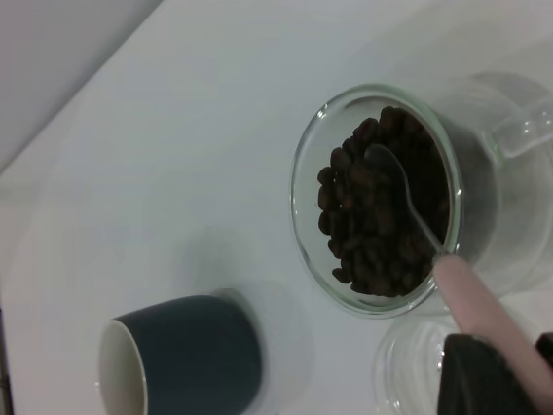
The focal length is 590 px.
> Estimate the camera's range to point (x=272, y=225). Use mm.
393
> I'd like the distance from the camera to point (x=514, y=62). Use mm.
260
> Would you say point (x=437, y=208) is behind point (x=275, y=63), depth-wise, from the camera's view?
no
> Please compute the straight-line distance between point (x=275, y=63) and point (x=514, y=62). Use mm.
165
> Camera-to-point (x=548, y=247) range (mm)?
251
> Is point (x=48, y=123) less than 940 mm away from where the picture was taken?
yes
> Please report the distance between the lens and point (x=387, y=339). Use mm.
321
